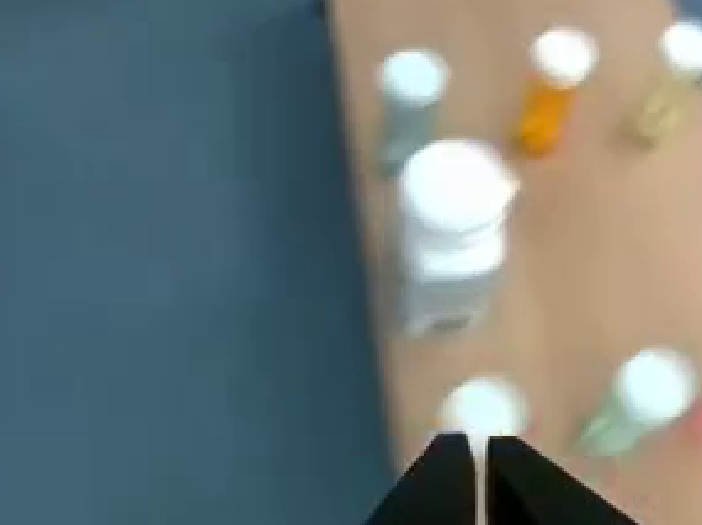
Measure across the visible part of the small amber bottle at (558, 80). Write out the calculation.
Physical span: about 6.1 cm
Opposite edges: (545, 153), (569, 27)
Span in the image = sqrt((569 - 545)^2 + (153 - 27)^2) = 128 px
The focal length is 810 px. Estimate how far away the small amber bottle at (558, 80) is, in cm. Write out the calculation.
Depth = focal length * physical span / span in the image = 810 * 6.1 / 128 = 38.6 cm
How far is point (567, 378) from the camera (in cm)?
35.4
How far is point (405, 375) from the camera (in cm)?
34.6
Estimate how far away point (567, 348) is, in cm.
36.0
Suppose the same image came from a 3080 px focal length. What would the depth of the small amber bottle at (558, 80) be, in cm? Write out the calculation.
Depth = focal length * physical span / span in the image = 3080 * 6.1 / 128 = 146.8 cm
